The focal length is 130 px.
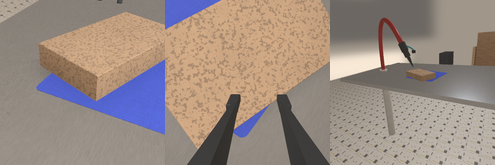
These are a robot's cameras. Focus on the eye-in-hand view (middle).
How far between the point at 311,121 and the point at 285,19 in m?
0.178

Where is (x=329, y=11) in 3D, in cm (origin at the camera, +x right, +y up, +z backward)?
(15.4, 13.4, -22.7)

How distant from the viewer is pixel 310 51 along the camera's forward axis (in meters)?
0.171

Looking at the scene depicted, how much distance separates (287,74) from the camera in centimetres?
16.8

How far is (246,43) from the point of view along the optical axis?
0.164 metres

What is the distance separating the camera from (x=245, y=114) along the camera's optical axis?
0.532 ft

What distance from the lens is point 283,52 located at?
0.168m

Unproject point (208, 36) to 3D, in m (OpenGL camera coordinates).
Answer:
(-0.048, 0.057, -0.160)

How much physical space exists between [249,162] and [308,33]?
0.726 feet

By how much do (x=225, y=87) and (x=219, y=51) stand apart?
0.044 metres

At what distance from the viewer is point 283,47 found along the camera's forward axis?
0.168 metres

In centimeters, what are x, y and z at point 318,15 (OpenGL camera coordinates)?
(10.2, 9.7, -17.3)

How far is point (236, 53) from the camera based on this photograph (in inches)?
6.39

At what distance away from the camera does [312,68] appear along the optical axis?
17.1cm

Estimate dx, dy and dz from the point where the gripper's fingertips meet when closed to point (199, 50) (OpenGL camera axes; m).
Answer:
(-0.069, 0.052, -0.043)

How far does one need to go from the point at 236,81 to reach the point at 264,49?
0.184ft

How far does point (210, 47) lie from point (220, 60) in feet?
0.066

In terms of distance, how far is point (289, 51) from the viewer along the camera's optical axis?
169mm

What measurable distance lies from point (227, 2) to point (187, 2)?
0.273 feet
